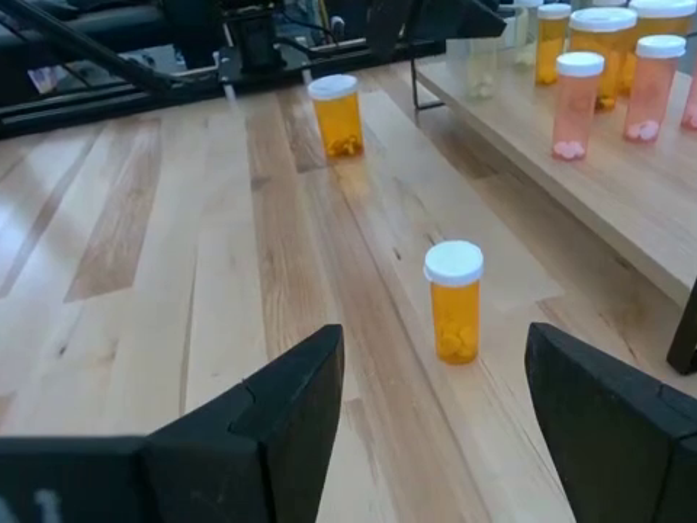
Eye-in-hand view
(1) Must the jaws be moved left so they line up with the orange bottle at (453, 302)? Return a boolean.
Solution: false
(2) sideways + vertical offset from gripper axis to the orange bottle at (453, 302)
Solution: right 0.017 m, down 0.038 m
